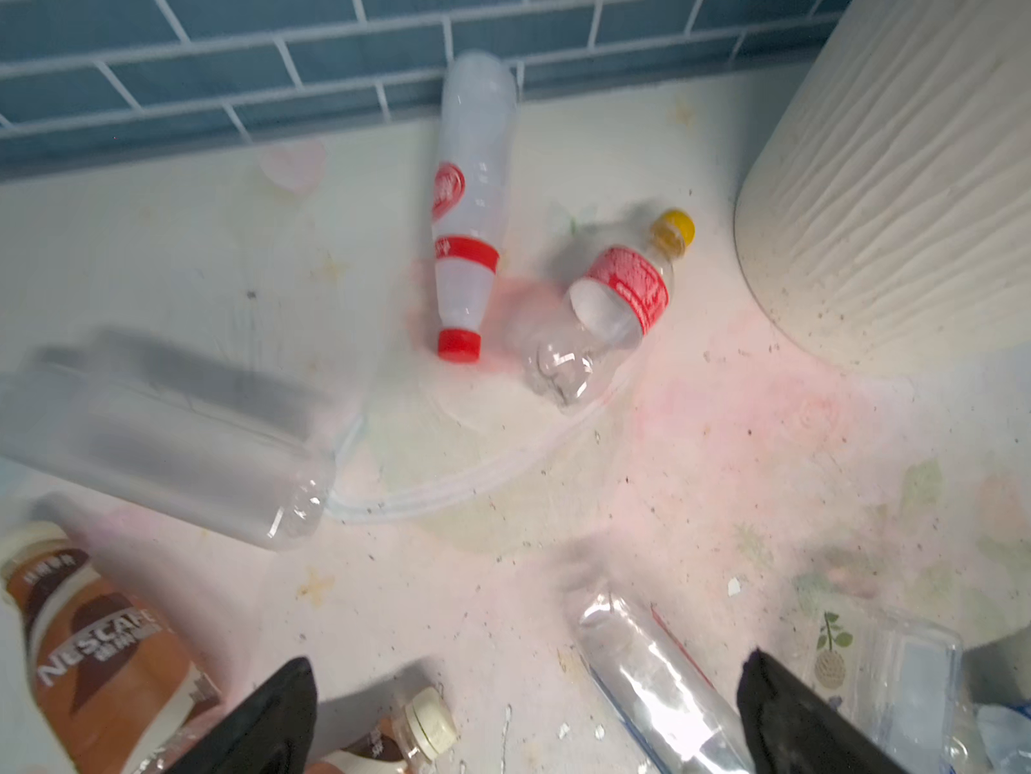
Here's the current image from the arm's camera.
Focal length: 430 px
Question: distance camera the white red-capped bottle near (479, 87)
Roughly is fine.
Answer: roughly 0.32 meters

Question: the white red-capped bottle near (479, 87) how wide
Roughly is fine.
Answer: roughly 0.05 meters

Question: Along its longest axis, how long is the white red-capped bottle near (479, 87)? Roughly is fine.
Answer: roughly 0.22 meters

